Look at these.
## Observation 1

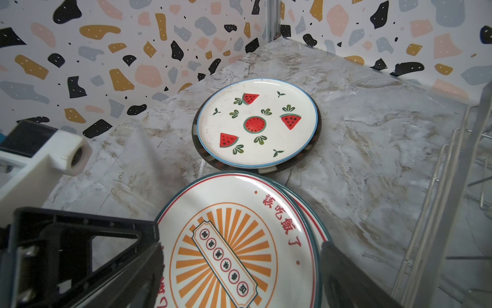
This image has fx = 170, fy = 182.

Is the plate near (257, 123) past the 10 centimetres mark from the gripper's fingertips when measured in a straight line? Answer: Yes.
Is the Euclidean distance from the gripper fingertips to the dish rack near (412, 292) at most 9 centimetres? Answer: No.
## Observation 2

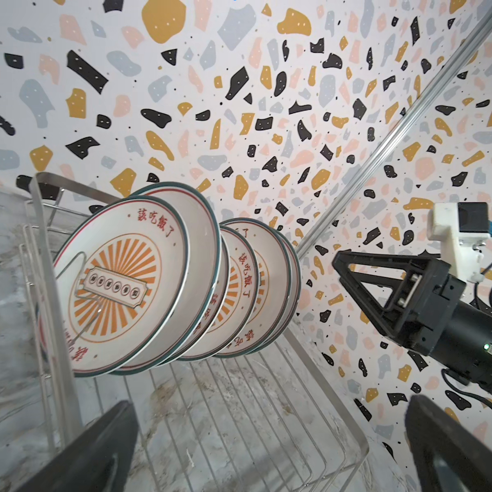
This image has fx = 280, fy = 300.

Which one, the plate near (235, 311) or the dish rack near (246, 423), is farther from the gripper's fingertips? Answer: The dish rack.
